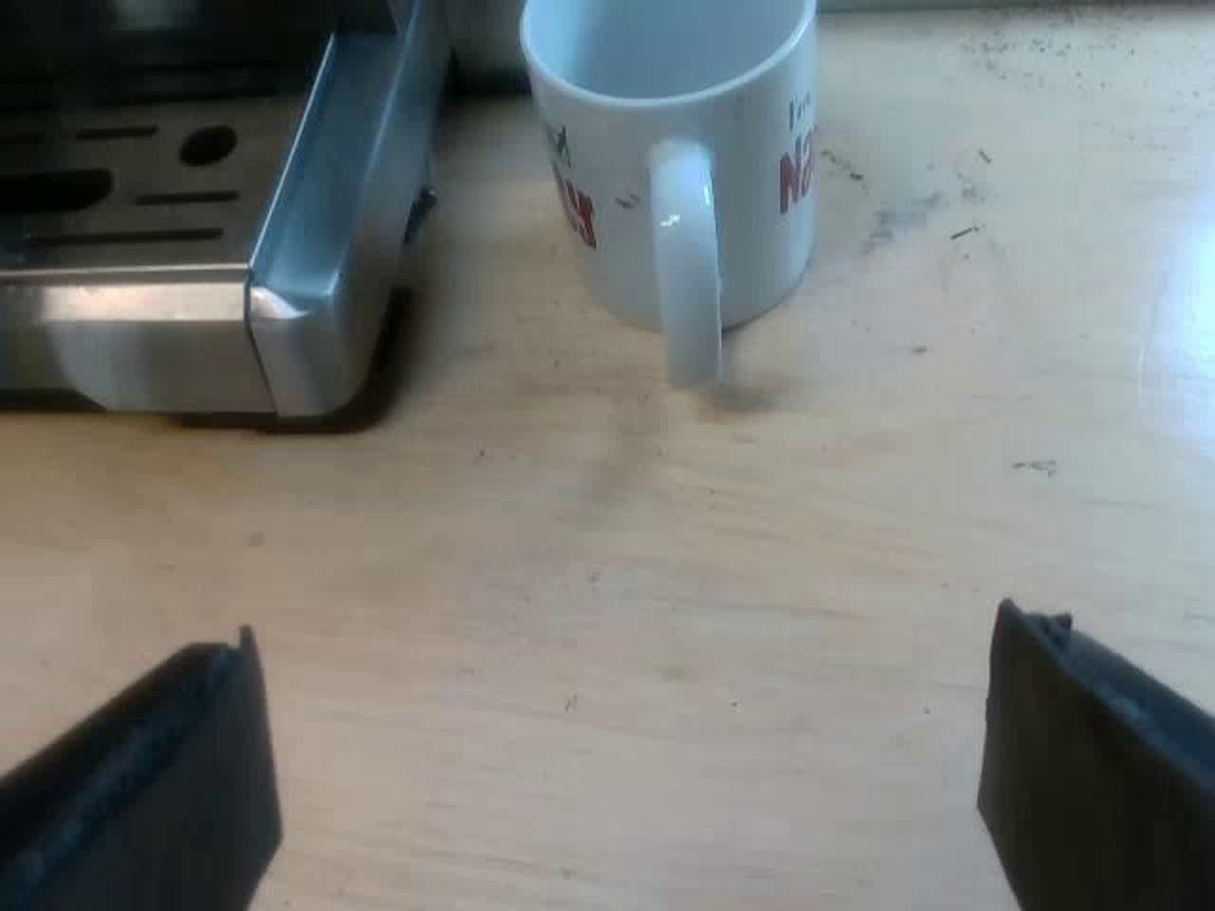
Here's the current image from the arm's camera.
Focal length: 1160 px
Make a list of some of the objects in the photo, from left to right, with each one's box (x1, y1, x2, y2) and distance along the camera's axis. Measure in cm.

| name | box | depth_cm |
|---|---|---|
| silver coffee machine | [0, 0, 450, 418] | 35.5 |
| white mug | [520, 0, 816, 387] | 30.4 |

